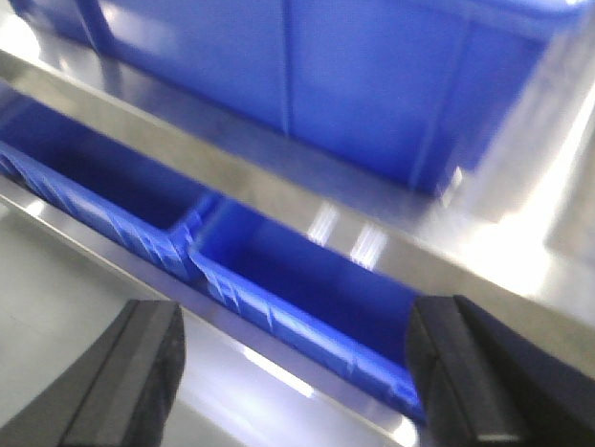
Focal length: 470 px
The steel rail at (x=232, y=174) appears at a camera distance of thirty-six centimetres.
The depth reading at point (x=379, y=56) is twenty-six centimetres.
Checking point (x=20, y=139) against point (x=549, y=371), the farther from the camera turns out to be point (x=20, y=139).
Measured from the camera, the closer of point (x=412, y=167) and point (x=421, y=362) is point (x=421, y=362).
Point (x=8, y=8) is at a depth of forty-five centimetres.
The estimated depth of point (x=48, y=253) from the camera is one hundred thirty-two centimetres.
